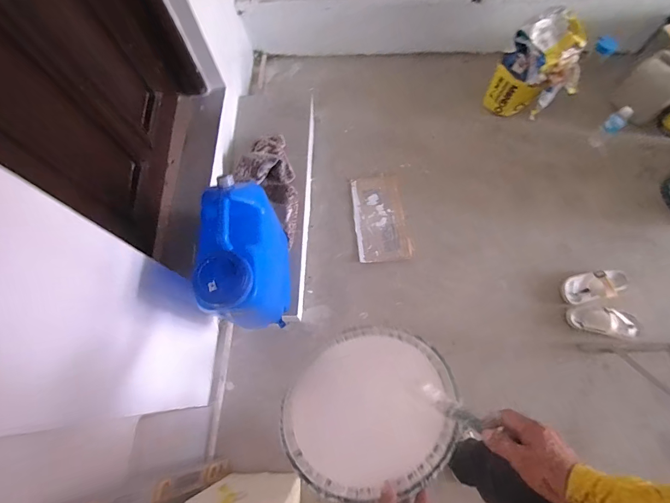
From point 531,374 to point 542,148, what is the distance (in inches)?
40.29

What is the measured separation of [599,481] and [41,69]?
1196 millimetres

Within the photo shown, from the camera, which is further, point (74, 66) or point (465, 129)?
point (465, 129)

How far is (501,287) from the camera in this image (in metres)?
1.332

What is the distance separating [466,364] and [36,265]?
126.4 cm

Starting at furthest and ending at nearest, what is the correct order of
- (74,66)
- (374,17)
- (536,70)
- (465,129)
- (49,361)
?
(374,17), (465,129), (536,70), (74,66), (49,361)

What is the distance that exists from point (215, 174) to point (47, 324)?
0.862 m

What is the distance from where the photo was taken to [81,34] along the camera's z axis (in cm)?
90.8

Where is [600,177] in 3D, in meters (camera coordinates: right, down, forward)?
(1.199, -0.331, 1.614)

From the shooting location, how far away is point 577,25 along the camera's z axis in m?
1.378

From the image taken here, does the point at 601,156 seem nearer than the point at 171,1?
No

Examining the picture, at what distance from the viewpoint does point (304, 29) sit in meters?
1.799

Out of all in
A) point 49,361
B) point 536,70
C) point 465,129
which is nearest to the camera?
point 49,361

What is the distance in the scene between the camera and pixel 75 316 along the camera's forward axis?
2.166ft

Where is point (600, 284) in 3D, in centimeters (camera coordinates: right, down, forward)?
(97.8, 12.0, 131.9)

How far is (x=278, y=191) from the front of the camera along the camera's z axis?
1.415 m

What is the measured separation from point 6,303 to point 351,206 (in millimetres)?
1159

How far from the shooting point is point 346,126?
1.633 m

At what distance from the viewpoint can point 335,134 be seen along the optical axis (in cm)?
162.5

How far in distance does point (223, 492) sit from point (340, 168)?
1.217 metres

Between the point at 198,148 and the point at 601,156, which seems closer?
the point at 198,148

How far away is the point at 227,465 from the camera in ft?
3.801

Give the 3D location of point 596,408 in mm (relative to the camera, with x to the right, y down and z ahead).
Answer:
(904, 541, 1238)
